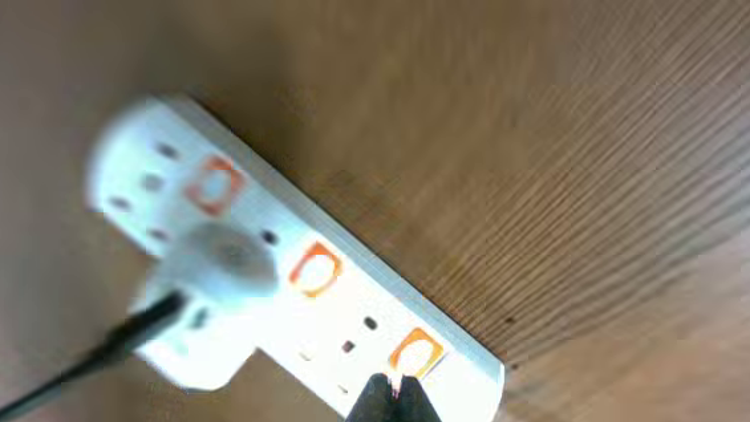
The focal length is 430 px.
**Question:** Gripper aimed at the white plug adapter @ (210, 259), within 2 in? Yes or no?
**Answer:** no

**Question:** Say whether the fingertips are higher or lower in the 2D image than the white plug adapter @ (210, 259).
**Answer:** lower

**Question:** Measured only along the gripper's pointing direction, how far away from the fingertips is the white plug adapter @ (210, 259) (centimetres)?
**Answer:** roughly 6.4 cm

